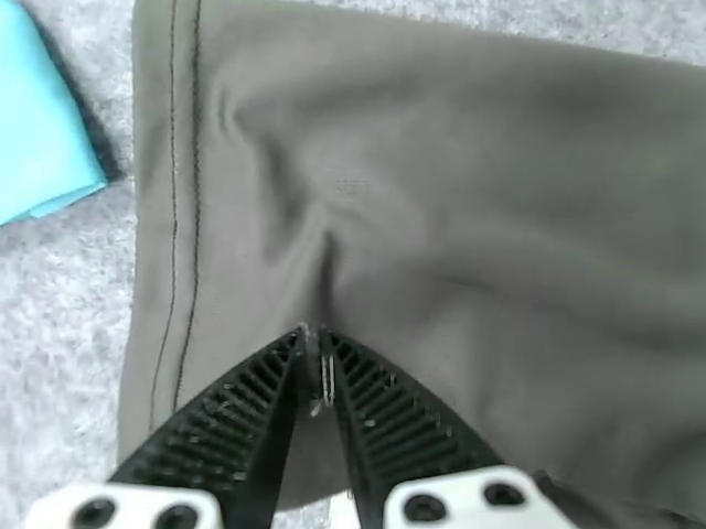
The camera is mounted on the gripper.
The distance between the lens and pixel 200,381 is 0.15 meters.
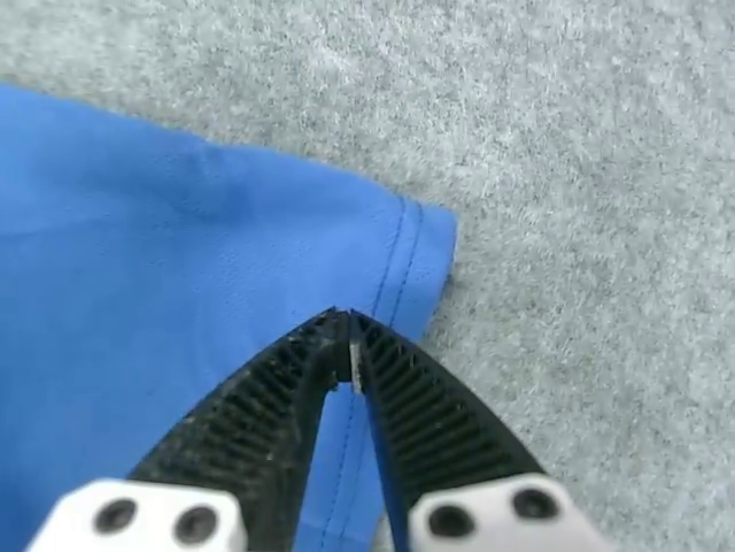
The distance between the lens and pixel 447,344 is 0.19 meters.
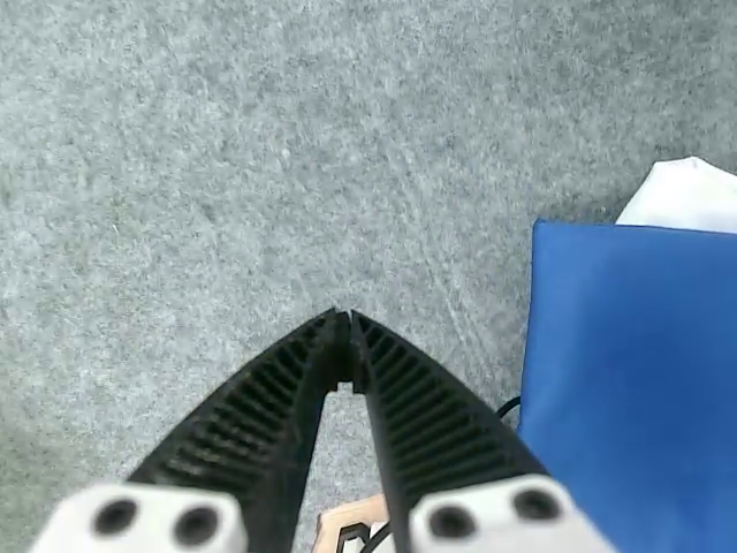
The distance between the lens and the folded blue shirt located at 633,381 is 0.24 meters.
